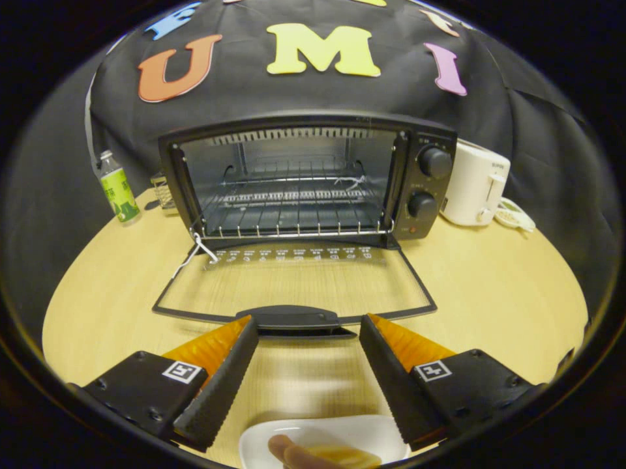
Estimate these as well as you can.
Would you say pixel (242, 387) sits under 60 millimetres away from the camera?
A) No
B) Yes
A) No
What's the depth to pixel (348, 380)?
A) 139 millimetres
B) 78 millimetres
A) 139 millimetres
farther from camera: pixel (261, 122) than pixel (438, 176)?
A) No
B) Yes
A) No
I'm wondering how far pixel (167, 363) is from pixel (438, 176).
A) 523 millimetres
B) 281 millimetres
B) 281 millimetres
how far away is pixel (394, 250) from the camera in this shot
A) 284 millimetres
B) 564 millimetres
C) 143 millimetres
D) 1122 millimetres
A) 284 millimetres
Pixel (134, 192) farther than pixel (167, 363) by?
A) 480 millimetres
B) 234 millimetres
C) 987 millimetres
A) 480 millimetres
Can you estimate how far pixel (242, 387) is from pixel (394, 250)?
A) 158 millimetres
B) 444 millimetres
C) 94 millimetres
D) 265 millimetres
D) 265 millimetres
